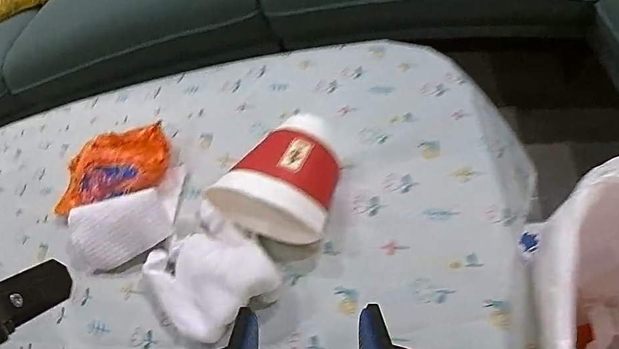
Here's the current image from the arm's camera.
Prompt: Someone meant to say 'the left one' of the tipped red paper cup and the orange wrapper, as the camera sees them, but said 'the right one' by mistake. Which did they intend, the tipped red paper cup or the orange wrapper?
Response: the orange wrapper

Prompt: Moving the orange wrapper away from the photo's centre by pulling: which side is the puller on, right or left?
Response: left

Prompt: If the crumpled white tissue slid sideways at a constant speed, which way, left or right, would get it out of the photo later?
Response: right

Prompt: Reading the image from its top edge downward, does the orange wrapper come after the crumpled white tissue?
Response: no

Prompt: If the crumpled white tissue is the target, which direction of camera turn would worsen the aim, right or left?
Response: right

